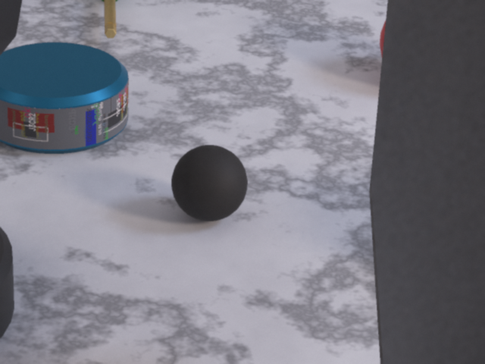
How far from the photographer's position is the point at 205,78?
957 mm

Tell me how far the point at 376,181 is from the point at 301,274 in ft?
0.470

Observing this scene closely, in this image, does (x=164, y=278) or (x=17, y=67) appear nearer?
(x=164, y=278)

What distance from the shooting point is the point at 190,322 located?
71.6cm

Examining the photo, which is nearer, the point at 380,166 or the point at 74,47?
the point at 380,166

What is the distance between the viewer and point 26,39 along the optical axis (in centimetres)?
99.9

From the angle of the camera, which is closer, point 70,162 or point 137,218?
point 137,218

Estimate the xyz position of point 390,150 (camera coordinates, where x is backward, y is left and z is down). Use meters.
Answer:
(-0.561, -0.054, -0.012)

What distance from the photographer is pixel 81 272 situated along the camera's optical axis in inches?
29.55

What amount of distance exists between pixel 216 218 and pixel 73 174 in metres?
0.097

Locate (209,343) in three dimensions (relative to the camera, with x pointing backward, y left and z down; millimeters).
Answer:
(-702, 15, 74)

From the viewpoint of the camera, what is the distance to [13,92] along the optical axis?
2.775 feet

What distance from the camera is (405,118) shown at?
50.9cm

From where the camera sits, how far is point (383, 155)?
0.597 meters

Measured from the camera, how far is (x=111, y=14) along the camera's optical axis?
1005mm

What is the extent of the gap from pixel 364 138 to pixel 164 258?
181 millimetres

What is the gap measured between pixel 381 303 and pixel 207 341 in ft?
0.525

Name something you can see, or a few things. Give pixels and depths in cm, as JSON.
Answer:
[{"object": "can", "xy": [61, 98], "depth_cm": 84.3}]
